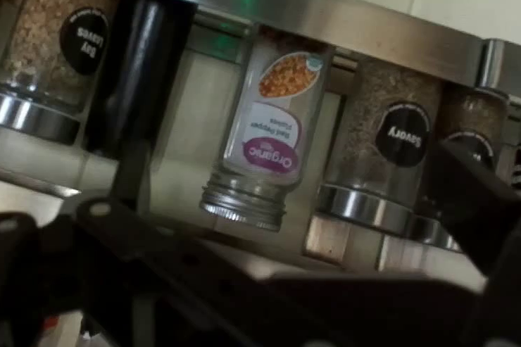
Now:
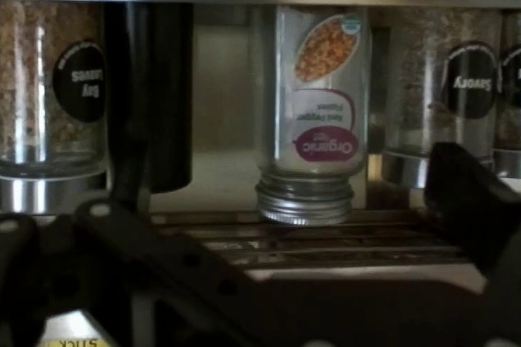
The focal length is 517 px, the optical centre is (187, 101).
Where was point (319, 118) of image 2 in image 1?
[270, 130]
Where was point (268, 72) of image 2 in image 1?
[238, 85]
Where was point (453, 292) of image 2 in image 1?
on the gripper
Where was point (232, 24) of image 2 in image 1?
[224, 60]
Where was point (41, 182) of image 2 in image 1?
[26, 104]
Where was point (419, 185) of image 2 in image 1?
[346, 214]
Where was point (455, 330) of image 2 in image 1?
on the gripper
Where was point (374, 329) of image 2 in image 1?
on the gripper
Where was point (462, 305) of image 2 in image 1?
on the gripper
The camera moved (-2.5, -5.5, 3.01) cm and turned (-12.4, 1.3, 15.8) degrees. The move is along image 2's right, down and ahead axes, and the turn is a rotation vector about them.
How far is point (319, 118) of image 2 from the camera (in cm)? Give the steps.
Match in image 1: (270, 130)
Lens distortion: small
Without the rotation = (270, 130) rotated by (12.4, -1.3, -15.8) degrees = (249, -4)
Shift in y = -4 − 118 = -122 px
Pixels from centre = -4 − 101 = -105 px
Depth = (focal length × move down − pixels from centre × move ahead) ÷ shift = (517 × (-5.5) − (-105) × 3.01) ÷ (-122) = (-2843.5 − (-316.05)) ÷ (-122) = -2527.45 ÷ (-122) = 20.7 cm
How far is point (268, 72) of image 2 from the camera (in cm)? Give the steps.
Match in image 1: (238, 85)
Lens distortion: small
Without the rotation = (238, 85) rotated by (12.4, -1.3, -15.8) degrees = (206, -40)
Shift in y = -40 − 72 = -112 px
Pixels from centre = -40 − 101 = -141 px
Depth = (focal length × move down − pixels from centre × move ahead) ÷ shift = (517 × (-5.5) − (-141) × 3.01) ÷ (-112) = (-2843.5 − (-424.41)) ÷ (-112) = -2419.09 ÷ (-112) = 21.6 cm
